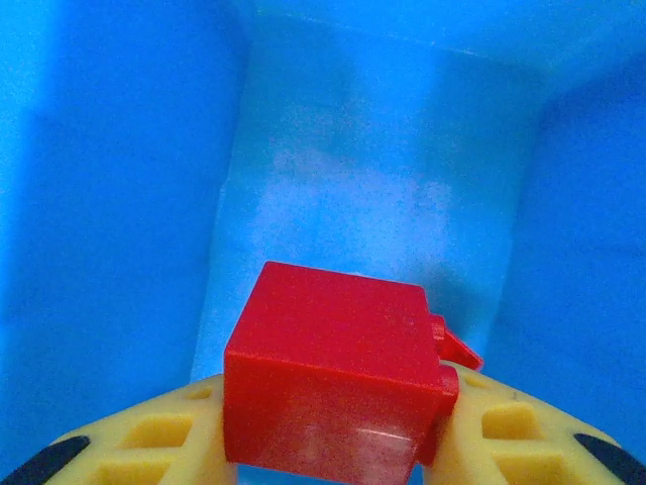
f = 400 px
Estimate how far from the lens the blue bin at pixel [122, 202] is. Report lengths in mm.
98
For this image, is the camera closer to the spot at pixel [416, 298] or not, when compared with the red brick at pixel [338, 375]?
no
If I'm looking through this camera, how far away is the spot at pixel [419, 51], in mm?
165
So how far is the blue bin at pixel [122, 202] from the red brick at pixel [338, 375], in mm?
69
